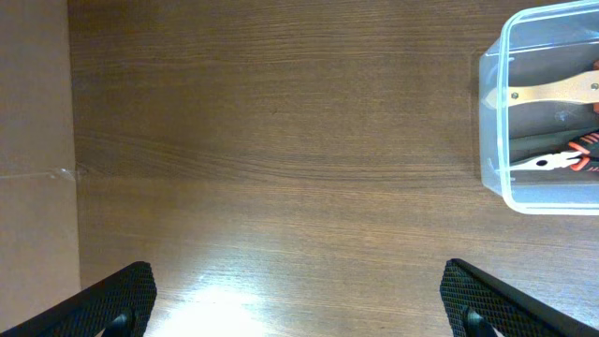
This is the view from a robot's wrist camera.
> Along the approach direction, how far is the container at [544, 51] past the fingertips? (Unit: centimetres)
I'd say 30.5 centimetres.
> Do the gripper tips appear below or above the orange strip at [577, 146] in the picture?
The gripper tips appear below the orange strip at [577, 146] in the picture.
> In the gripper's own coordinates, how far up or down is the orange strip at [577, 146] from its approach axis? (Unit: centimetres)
Go 5.2 centimetres down.
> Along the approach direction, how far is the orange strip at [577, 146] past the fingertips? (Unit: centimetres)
I'd say 24.4 centimetres.
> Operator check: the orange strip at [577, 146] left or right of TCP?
Looks like right.
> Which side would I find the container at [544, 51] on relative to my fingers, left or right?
right
